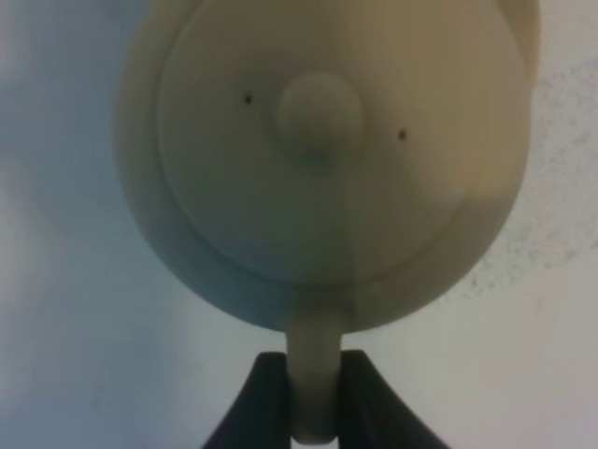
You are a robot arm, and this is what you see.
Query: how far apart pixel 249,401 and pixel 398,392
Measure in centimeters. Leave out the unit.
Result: 12.4
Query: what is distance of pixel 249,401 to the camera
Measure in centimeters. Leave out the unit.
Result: 9.6
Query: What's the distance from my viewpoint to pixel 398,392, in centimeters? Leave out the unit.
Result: 20.8
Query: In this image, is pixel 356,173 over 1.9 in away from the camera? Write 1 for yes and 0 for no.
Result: 1
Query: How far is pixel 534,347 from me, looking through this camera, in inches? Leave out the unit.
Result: 7.9
